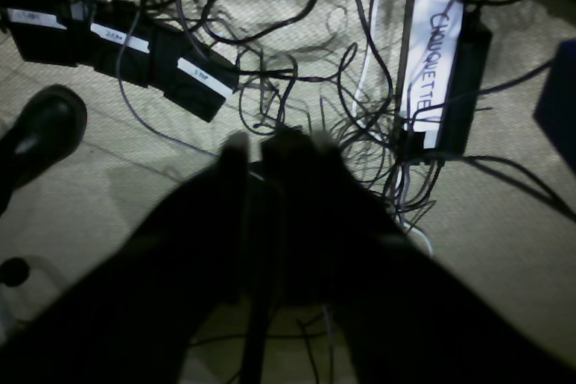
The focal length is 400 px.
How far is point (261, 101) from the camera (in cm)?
70.6
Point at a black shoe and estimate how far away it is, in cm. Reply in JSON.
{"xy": [44, 126], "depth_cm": 75.0}
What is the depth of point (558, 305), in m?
1.02
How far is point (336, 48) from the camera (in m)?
0.63
